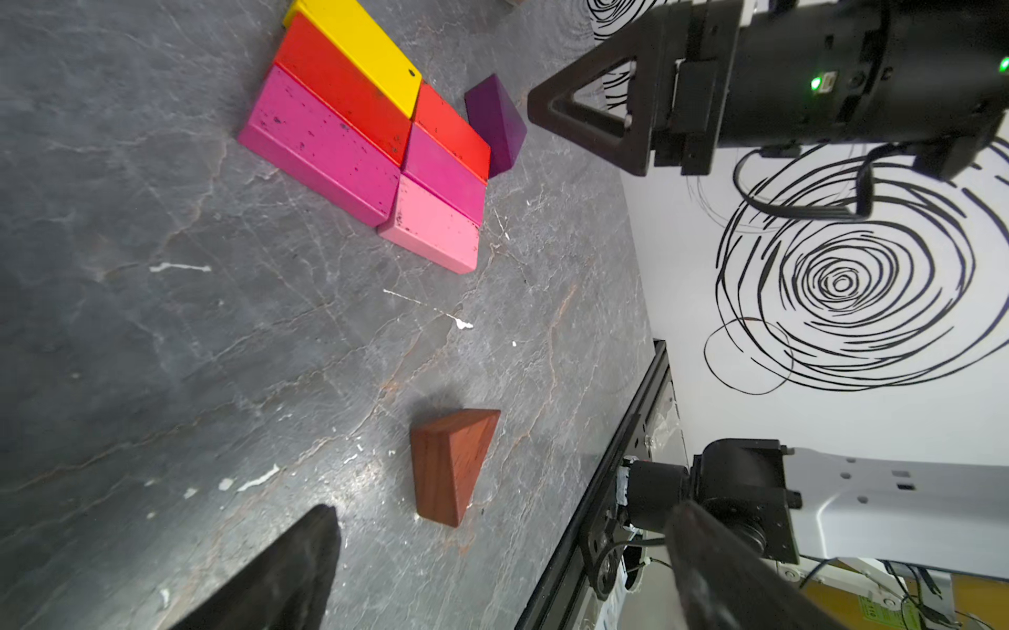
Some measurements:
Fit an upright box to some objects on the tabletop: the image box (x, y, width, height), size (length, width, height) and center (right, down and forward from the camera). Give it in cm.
- brown wooden triangular block: [411, 410, 90, 117]; [4.5, 3.3, 2.9]; [-2.7, 7.1, 18.3] cm

